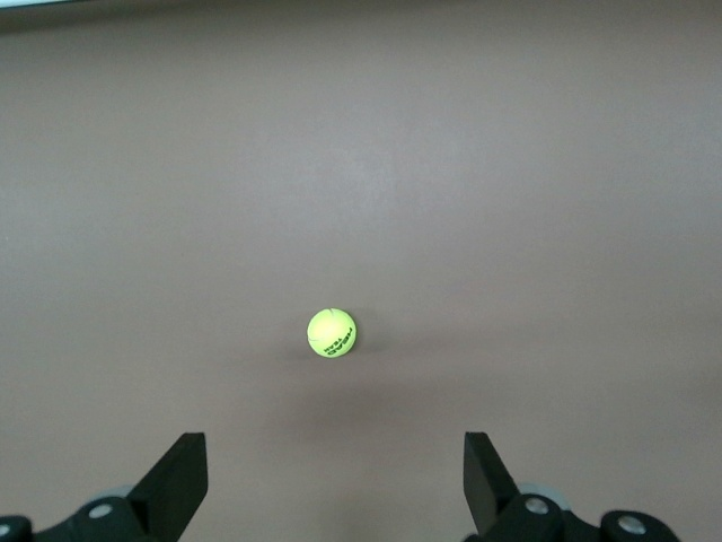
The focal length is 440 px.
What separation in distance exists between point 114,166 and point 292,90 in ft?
0.872

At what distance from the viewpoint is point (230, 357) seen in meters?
0.614

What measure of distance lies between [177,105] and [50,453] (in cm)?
53.2

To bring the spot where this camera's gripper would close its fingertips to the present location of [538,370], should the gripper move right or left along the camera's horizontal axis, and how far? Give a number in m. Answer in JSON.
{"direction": "right", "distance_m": 0.250}

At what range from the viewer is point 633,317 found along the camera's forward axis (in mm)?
591

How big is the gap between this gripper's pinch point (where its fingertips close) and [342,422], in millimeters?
476

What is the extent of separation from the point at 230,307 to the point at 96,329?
19.6 cm

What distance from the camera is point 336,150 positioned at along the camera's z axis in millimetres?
585

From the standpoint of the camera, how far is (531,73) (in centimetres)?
57.1

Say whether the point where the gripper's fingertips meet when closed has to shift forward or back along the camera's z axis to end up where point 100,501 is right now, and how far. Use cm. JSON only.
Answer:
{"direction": "back", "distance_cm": 5.7}

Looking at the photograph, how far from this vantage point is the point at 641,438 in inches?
23.82

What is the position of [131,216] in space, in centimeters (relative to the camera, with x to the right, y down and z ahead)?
(-32.1, -8.2, 59.8)

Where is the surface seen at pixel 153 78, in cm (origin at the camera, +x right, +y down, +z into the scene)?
(-28.5, -26.7, 58.7)

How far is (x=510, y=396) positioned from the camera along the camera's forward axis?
604mm

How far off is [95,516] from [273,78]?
0.584 meters

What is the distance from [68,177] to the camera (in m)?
0.598

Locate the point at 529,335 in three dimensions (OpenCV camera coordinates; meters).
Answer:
(0.226, 0.082, 0.596)

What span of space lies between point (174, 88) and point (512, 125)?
457 mm

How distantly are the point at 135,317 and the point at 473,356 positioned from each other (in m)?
0.474

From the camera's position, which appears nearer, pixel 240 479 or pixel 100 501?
pixel 100 501

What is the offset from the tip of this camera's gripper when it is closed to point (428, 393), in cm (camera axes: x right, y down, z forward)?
(9.9, 10.1, 44.3)

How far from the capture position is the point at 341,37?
0.579m

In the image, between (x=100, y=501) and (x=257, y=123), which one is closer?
(x=100, y=501)

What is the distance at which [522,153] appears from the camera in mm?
579

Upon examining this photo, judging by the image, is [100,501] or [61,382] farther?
[61,382]
